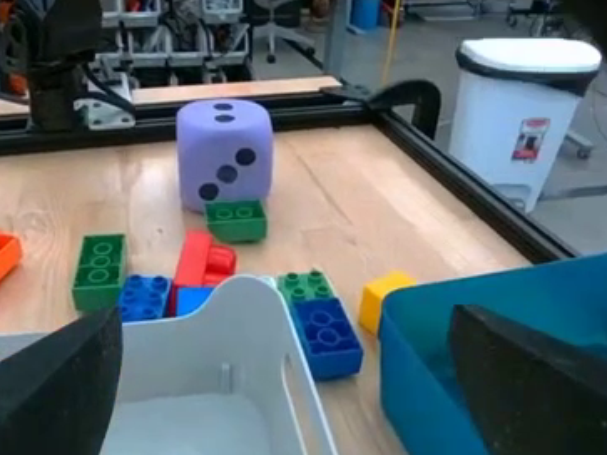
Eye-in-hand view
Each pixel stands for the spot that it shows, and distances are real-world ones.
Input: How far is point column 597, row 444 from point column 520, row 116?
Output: distance from point column 597, row 444 to point column 520, row 116 is roughly 205.2 cm
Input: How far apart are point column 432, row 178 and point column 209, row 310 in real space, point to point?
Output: Point column 432, row 178 and point column 209, row 310 sit about 34.7 cm from each other.
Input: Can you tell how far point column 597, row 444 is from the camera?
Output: Measured from the camera, point column 597, row 444 is 7.3 cm away.
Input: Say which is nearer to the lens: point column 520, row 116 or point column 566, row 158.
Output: Of point column 520, row 116 and point column 566, row 158, the camera is closer to point column 520, row 116.
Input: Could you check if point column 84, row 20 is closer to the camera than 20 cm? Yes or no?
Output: No.
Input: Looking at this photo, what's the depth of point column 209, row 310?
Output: The distance between the lens and point column 209, row 310 is 27.2 cm.
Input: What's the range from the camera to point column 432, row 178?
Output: The camera depth at point column 432, row 178 is 55.8 cm.
